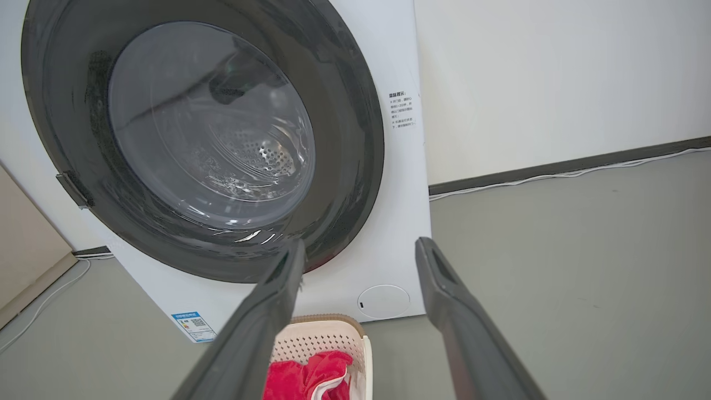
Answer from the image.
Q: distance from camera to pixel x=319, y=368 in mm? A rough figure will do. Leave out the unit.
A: 460
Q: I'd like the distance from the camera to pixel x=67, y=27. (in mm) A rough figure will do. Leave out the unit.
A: 277
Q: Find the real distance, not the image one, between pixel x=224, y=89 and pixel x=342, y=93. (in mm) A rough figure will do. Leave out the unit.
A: 186
